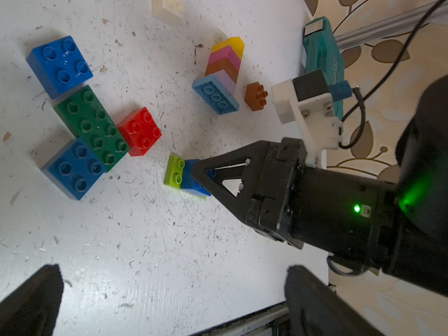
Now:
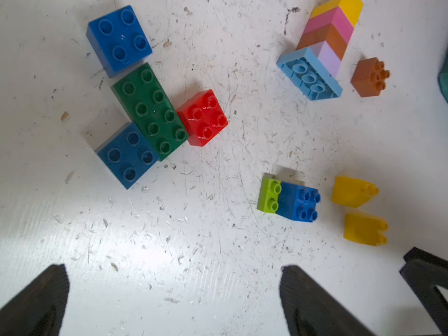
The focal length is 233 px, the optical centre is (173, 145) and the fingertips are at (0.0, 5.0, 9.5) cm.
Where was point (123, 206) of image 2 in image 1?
[72, 220]
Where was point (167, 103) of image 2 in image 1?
[108, 120]
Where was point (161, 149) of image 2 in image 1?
[107, 161]
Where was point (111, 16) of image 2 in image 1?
[54, 44]
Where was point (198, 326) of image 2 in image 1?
[153, 325]
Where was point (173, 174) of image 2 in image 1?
[118, 184]
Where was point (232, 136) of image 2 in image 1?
[164, 146]
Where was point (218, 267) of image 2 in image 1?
[165, 264]
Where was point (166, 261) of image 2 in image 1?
[118, 268]
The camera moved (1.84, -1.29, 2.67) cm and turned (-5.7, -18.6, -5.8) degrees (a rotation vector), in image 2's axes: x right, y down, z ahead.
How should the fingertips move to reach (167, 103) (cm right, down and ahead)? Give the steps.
Same point in image 1: (108, 120)
Lens distortion: small
Without the rotation = (108, 120) rotated by (5.7, 18.6, 5.8) degrees = (189, 95)
Disparity in x = 189 - 167 = 22 px
Pixels from centre = 189 - 173 = 16 px
Depth = (focal length * move right - pixels from centre * move ahead) / disparity = (233 * 1.84 - 16 * 2.67) / 22 = (428.72 - 42.72) / 22 = 386 / 22 = 17.5 cm
Right of the camera: about -0.5 cm
Down from the camera: about -3.0 cm
Offset = (right, down, depth) - fingertips = (-0.5, -3.0, 17.5) - (0.0, 5.0, 9.5) = (-0.5, -8.0, 8.0) cm
Between the fingers? no
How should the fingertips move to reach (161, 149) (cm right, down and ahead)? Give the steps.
Same point in image 1: (107, 161)
Lens distortion: small
Without the rotation = (107, 161) rotated by (5.7, 18.6, 5.8) degrees = (184, 135)
Disparity in x = 184 - 161 = 23 px
Pixels from centre = 184 - 173 = 11 px
Depth = (focal length * move right - pixels from centre * move ahead) / disparity = (233 * 1.84 - 11 * 2.67) / 23 = (428.72 - 29.37) / 23 = 399.35 / 23 = 17.4 cm
Right of the camera = (x - centre x) * depth / focal length = (161 - 173) * 17.4 / 233 = -0.9 cm
Down from the camera = (y - centre y) * depth / focal length = (149 - 145) * 17.4 / 233 = 0.3 cm
Offset = (right, down, depth) - fingertips = (-0.9, 0.3, 17.4) - (0.0, 5.0, 9.5) = (-0.9, -4.7, 7.9) cm
Between the fingers? no
